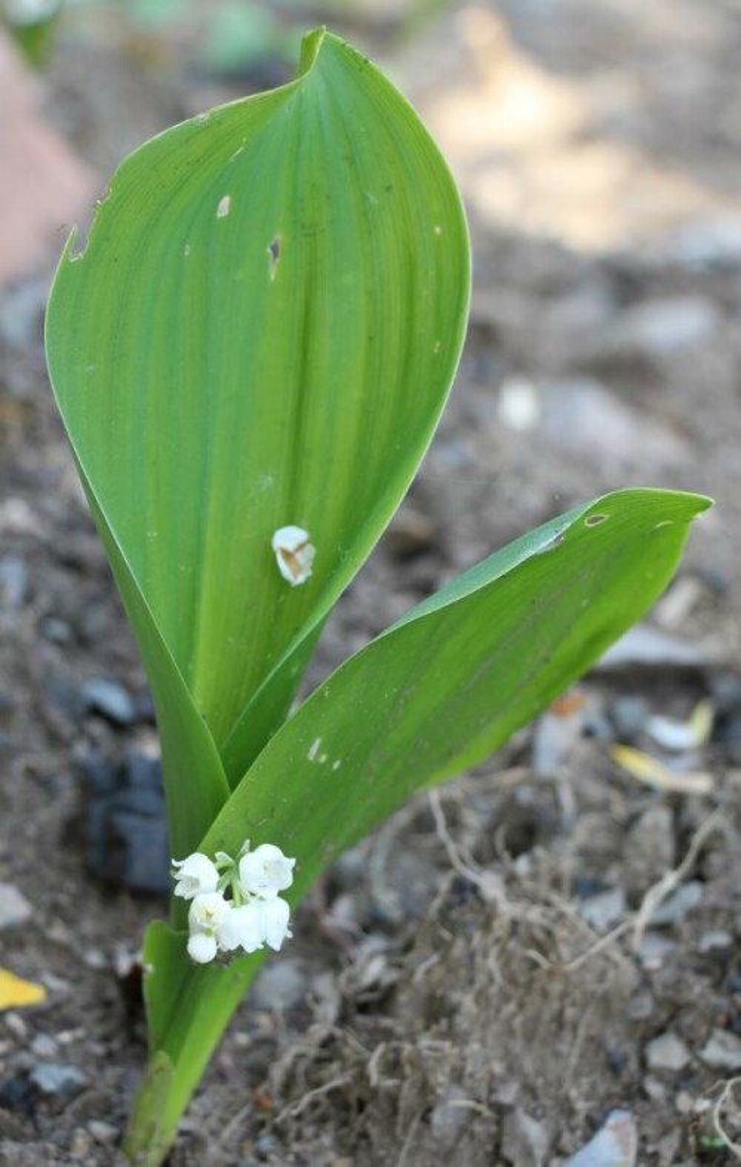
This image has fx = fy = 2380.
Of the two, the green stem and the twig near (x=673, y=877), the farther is the twig.
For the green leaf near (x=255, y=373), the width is 59 mm.
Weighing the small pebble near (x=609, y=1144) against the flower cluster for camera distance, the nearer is the flower cluster.
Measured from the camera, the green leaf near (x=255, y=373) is 358 mm away.
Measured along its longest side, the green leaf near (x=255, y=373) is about 122 mm.
